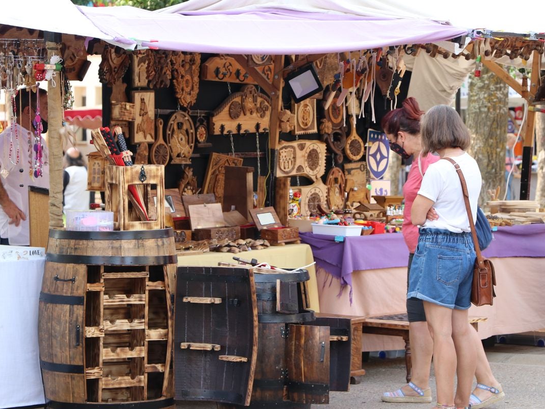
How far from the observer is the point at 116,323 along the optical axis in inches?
300

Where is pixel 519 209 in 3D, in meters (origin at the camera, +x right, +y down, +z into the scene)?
(2.07, 0.04, 13.07)

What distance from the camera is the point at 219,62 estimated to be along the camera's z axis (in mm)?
12326

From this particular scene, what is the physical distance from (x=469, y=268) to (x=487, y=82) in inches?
545

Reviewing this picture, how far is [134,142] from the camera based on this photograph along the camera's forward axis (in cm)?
1143

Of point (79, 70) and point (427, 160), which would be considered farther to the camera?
point (79, 70)

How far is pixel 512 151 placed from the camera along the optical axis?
108 ft

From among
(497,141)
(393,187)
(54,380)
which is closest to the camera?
(54,380)

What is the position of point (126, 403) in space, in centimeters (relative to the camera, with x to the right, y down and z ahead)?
(-71, 97, 758)

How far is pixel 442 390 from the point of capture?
768cm

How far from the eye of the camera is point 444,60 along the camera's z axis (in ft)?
50.7

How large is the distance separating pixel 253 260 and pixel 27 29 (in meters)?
2.16

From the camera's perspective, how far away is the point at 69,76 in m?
10.9

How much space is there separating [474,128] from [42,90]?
12.3 m

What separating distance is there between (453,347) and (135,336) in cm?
157

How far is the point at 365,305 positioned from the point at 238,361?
10.6ft

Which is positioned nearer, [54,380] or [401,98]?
[54,380]

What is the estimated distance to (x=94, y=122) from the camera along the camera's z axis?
20376 millimetres

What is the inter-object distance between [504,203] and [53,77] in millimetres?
6247

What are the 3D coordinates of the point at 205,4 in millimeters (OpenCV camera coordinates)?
(-485, -1438, 11210)

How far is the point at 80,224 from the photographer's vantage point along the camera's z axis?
7.68 m

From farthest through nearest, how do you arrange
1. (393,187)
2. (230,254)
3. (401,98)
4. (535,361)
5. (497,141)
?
(393,187) → (497,141) → (401,98) → (535,361) → (230,254)
